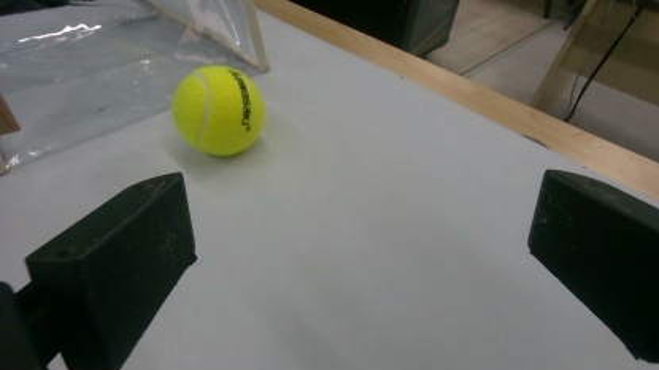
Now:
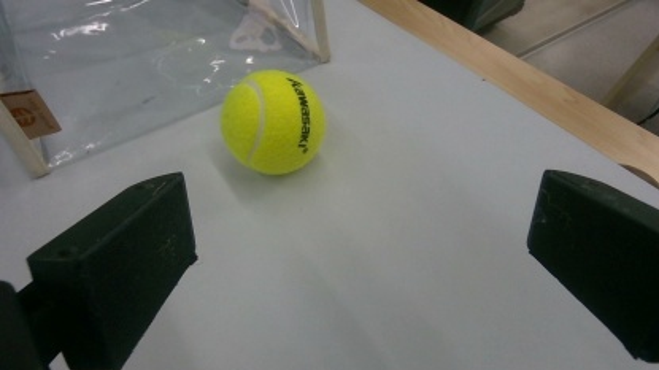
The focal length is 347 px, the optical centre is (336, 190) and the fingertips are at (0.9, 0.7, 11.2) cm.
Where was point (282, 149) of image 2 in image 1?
[227, 126]
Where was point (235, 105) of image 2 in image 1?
[184, 92]
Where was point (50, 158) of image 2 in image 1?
[8, 158]
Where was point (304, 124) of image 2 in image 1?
[244, 105]
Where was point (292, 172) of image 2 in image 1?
[239, 153]
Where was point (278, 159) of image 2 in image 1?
[225, 136]
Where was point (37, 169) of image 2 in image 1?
out of view
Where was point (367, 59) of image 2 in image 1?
[302, 68]
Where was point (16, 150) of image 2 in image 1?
out of view
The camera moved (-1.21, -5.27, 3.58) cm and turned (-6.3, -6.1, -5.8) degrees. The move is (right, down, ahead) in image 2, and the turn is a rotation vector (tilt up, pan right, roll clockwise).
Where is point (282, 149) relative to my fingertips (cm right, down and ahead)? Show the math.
In image 1: (227, 126)
Lens distortion: small
Corrected for the turn = (227, 126) rotated by (6.3, 6.1, 5.8) degrees = (273, 79)
Parallax in y = 79 - 149 = -70 px
Pixels from centre = 79 - 190 = -111 px
Depth = (focal length × move down - pixels from centre × move ahead) / parallax = (347 × (-5.27) - (-111) × 3.58) / (-70) = (-1828.69 - (-397.38)) / (-70) = -1431.31 / (-70) = 20.4 cm
Right of the camera = (x - centre x) × depth / focal length = (282 - 336) × 20.4 / 347 = -3.2 cm
Down from the camera = (y - centre y) × depth / focal length = (149 - 190) × 20.4 / 347 = -2.4 cm
From the fingertips = (right, down, depth) - fingertips = (-3.2, -2.4, 20.4) - (0.9, 0.7, 11.2) = (-4.1, -3.1, 9.2) cm
Would the fingertips close on that exact spot? no
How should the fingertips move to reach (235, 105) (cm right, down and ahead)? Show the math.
In image 1: (184, 92)
Lens distortion: small
Corrected for the turn = (184, 92) rotated by (6.3, 6.1, 5.8) degrees = (234, 41)
Parallax in y = 41 - 105 = -64 px
Pixels from centre = 41 - 190 = -149 px
Depth = (focal length × move down - pixels from centre × move ahead) / parallax = (347 × (-5.27) - (-149) × 3.58) / (-64) = (-1828.69 - (-533.42)) / (-64) = -1295.27 / (-64) = 20.2 cm
Right of the camera = (x - centre x) × depth / focal length = (235 - 336) × 20.2 / 347 = -5.9 cm
Down from the camera = (y - centre y) × depth / focal length = (105 - 190) × 20.2 / 347 = -4.9 cm
From the fingertips = (right, down, depth) - fingertips = (-5.9, -4.9, 20.2) - (0.9, 0.7, 11.2) = (-6.8, -5.6, 9.0) cm
Would the fingertips close on that exact spot? no
